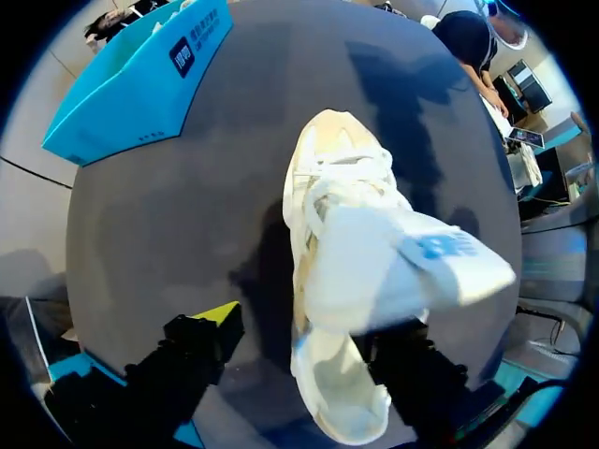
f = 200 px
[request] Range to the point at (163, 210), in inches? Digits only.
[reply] 8
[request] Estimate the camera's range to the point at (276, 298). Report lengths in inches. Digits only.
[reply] 8
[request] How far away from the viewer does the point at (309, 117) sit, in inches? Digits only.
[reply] 9
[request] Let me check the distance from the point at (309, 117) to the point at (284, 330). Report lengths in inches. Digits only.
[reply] 10
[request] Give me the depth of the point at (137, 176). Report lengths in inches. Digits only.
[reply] 8
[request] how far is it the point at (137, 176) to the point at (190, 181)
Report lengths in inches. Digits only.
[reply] 4
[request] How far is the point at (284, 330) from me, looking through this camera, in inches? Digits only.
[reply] 8
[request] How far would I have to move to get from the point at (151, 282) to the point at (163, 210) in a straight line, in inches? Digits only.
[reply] 4
